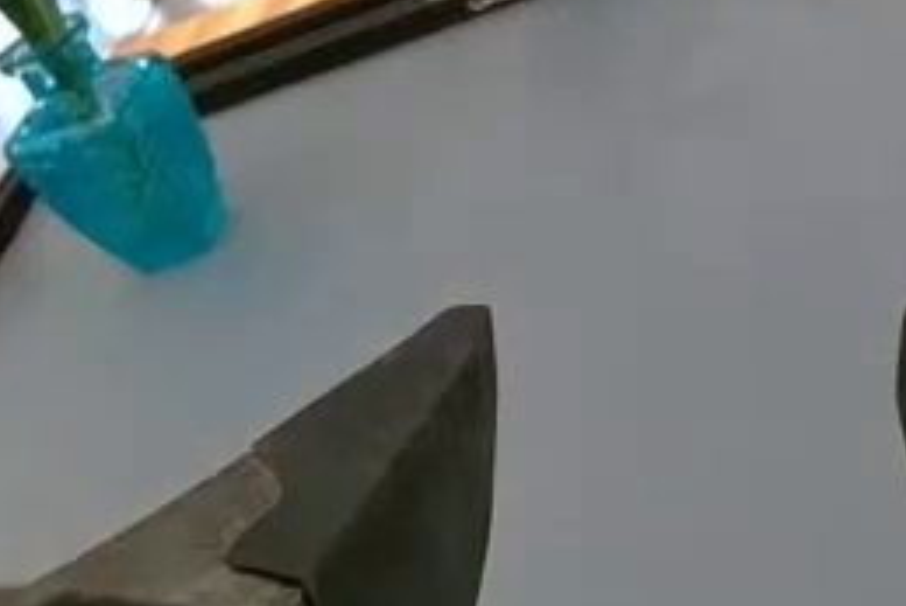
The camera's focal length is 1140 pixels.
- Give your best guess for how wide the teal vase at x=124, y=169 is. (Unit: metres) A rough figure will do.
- Around 0.08 metres.
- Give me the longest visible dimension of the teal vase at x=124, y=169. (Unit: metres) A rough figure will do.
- Around 0.12 metres.
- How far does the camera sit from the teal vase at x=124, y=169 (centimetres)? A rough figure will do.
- Around 54 centimetres.
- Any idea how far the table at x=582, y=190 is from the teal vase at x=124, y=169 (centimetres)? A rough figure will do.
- Around 22 centimetres.
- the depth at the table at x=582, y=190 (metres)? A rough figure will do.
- Around 0.50 metres.
